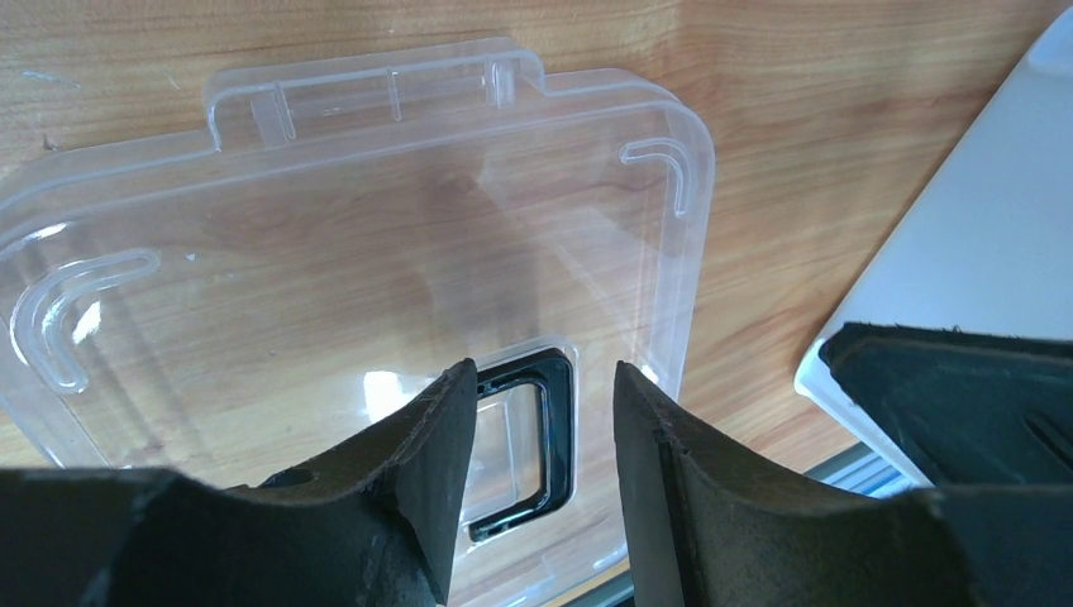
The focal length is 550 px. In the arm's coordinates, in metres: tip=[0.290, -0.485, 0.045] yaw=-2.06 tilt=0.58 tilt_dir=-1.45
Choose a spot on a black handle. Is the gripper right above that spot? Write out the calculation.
Black handle: at (542, 369)
Going straight down, the gripper lands at: (494, 316)
Gap right in the image ≈ 0.007 m
Gap up in the image ≈ -0.010 m
Image right, in the arm's axes = (cos(yaw), sin(yaw)) = (cos(-2.06), sin(-2.06)) = (-0.470, -0.883)
Image up, in the arm's axes = (-sin(yaw), cos(yaw)) = (0.883, -0.470)
Move = gap right × image right + gap up × image up = 0.007 × (-0.470, -0.883) + (-0.010) × (0.883, -0.470) = (-0.012, -0.001) m
Target = tip + move = (0.290, -0.485) + (-0.012, -0.001) = (0.278, -0.486) m
Length of the move = √((-0.012)² + (-0.001)²) = 0.012 m
Lined up (within 0.02 m)? 0.012 < 0.02, so yes
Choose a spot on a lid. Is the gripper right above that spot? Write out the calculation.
Lid: at (427, 208)
Going straight down, the gripper lands at: (494, 316)
Gap right in the image ≈ -0.019 m
Gap up in the image ≈ 0.040 m
Image right, in the arm's axes = (cos(yaw), sin(yaw)) = (cos(-2.06), sin(-2.06)) = (-0.470, -0.883)
Image up, in the arm's axes = (-sin(yaw), cos(yaw)) = (0.883, -0.470)
Move = gap right × image right + gap up × image up = -0.019 × (-0.470, -0.883) + 0.040 × (0.883, -0.470) = (0.044, -0.002) m
Target = tip + move = (0.290, -0.485) + (0.044, -0.002) = (0.334, -0.487) m
Length of the move = √(0.044² + (-0.002)²) = 0.044 m
Lined up (within 0.02 m)? 0.044 ≥ 0.02, so no
